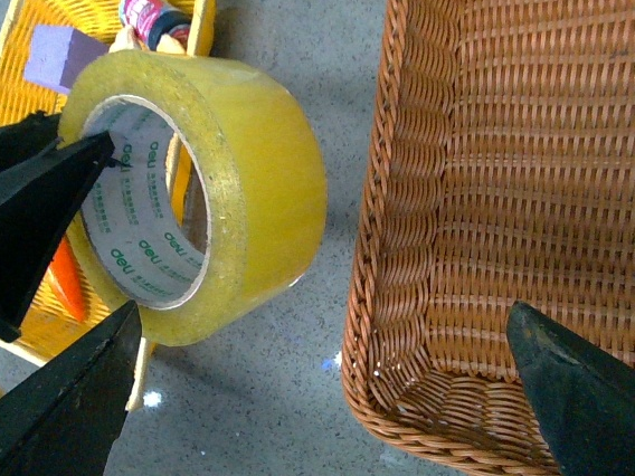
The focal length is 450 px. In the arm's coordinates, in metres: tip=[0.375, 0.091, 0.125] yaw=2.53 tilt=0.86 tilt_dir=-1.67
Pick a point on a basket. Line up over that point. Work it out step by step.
Basket: at (499, 186)
Going straight down, the gripper lands at: (454, 307)
Offset right in the picture ≈ 0.031 m
Offset up in the picture ≈ 0.076 m
Picture right, in the arm's axes = (cos(yaw), sin(yaw)) = (cos(2.53), sin(2.53)) = (-0.819, 0.574)
Picture up, in the arm's axes = (-sin(yaw), cos(yaw)) = (-0.574, -0.819)
Move = offset right · picture right + offset up · picture up = 0.031 · (-0.819, 0.574) + 0.076 · (-0.574, -0.819) = (-0.069, -0.044) m
Goal = tip + move = (0.375, 0.091) + (-0.069, -0.044) = (0.306, 0.047) m
Length of the move = √((-0.069)² + (-0.044)²) = 0.082 m
Lined up to begin with (within 0.02 m)? 0.082 ≥ 0.02, so no
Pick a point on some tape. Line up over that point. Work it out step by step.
Tape: at (240, 126)
Going straight down, the gripper lands at: (454, 307)
Offset right in the picture ≈ -0.037 m
Offset up in the picture ≈ 0.060 m
Picture right, in the arm's axes = (cos(yaw), sin(yaw)) = (cos(2.53), sin(2.53)) = (-0.819, 0.574)
Picture up, in the arm's axes = (-sin(yaw), cos(yaw)) = (-0.574, -0.819)
Move = offset right · picture right + offset up · picture up = -0.037 · (-0.819, 0.574) + 0.060 · (-0.574, -0.819) = (-0.004, -0.070) m
Goal = tip + move = (0.375, 0.091) + (-0.004, -0.070) = (0.371, 0.021) m
Length of the move = √((-0.004)² + (-0.070)²) = 0.070 m
Lined up to begin with (within 0.02 m)? 0.070 ≥ 0.02, so no
